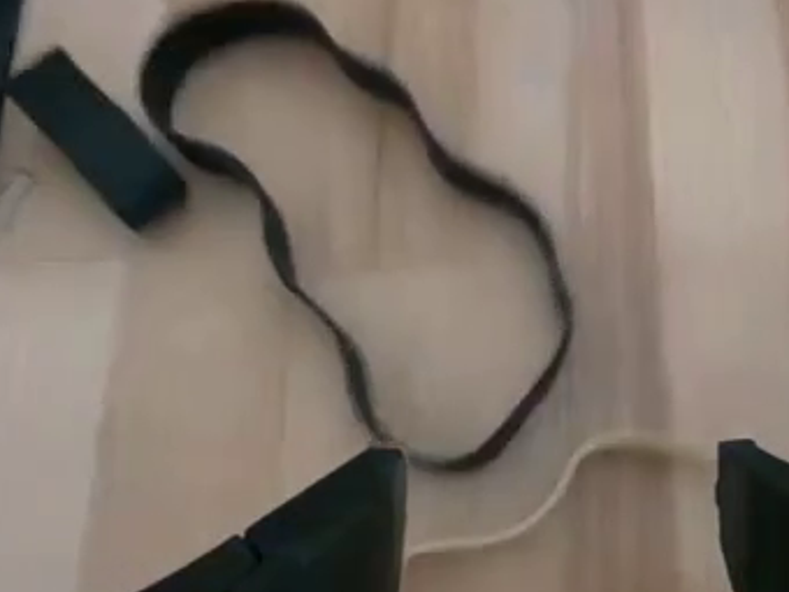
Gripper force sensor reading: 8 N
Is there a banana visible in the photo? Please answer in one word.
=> No
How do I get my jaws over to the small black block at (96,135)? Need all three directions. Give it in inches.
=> 4.5 inches left, then 1.5 inches up, then 4.2 inches forward
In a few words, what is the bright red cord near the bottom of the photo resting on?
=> The cord is cream, on a wooden surface.
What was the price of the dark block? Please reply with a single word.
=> Unknown
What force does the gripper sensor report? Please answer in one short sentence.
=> The gripper force sensor reports 8 N.
